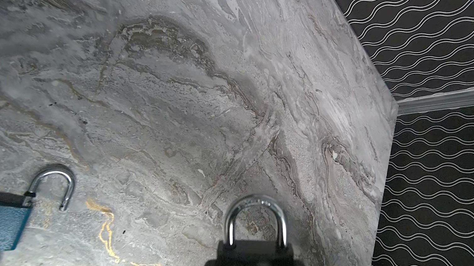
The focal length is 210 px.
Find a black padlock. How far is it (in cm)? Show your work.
Location: (253, 263)
Endpoints: (217, 257), (293, 257)
Size in the image = 293 − 217 = 76 px
True size ≈ 3.0 cm
Depth = focal length × true size ÷ size in the image = 210 × 3.0 ÷ 76 = 8.3 cm
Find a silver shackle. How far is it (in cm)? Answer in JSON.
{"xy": [253, 200], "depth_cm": 8.4}
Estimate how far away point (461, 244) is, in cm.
52.2
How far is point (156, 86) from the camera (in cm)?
26.1
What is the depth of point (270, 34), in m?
0.374
